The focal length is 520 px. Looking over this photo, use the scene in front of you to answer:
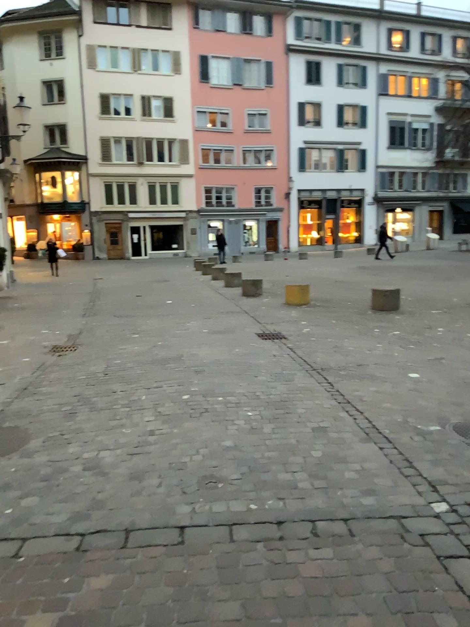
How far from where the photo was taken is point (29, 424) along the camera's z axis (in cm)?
403

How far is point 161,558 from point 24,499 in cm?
101

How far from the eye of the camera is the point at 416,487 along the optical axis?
2.79m

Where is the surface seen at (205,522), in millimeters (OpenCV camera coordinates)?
(-137, 1037, 2490)

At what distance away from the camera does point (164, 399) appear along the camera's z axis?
4.44m

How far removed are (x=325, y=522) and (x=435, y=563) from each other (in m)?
0.52

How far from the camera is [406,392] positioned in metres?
4.43

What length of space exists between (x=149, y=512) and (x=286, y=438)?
1.21m

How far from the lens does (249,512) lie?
257cm

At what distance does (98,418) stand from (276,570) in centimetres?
230

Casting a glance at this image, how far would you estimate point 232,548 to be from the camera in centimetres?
226

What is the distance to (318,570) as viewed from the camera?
2096 millimetres

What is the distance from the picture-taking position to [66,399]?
181 inches

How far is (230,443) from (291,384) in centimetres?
145

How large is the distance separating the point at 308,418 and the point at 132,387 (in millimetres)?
1780

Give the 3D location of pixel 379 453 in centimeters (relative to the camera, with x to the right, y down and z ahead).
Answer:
(91, 92, 324)

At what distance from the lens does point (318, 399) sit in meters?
4.34

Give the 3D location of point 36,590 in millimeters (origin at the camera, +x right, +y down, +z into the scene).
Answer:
(-777, 1116, 2033)
